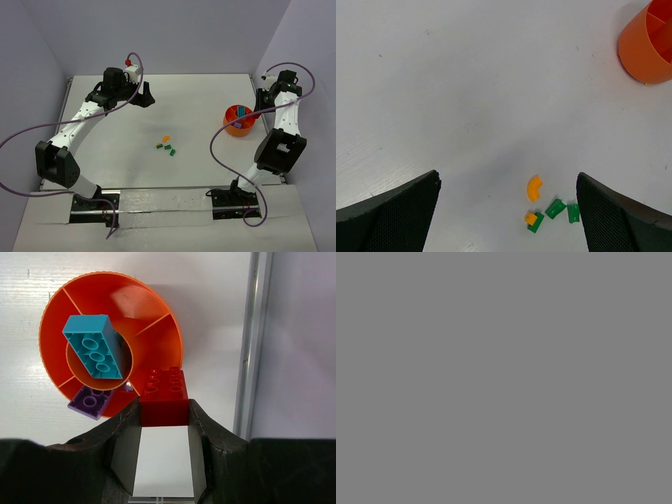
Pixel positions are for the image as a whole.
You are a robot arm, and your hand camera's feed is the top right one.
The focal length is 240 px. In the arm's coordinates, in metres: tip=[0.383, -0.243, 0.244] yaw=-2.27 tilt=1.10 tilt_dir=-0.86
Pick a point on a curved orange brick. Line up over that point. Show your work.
Curved orange brick: pixel (533, 188)
Spot straight below the gripper: (468, 185)
Gap right in the image: about 0.106 m
Gap up in the image: about -0.002 m
Image right, in the arm's axes = (cos(yaw), sin(yaw)) = (cos(-2.27), sin(-2.27)) = (-0.644, -0.765)
Image up, in the arm's axes = (-sin(yaw), cos(yaw)) = (0.765, -0.644)
Move = gap right * image right + gap up * image up = 0.106 * (-0.644, -0.765) + (-0.002) * (0.765, -0.644) = (-0.070, -0.080) m
Goal = tip + move = (0.383, -0.243) + (-0.070, -0.080) = (0.313, -0.323) m
Distance to move = sqrt((-0.070)^2 + (-0.080)^2) = 0.106 m
Already lined up (within 0.02 m)? 0.106 >= 0.02, so no
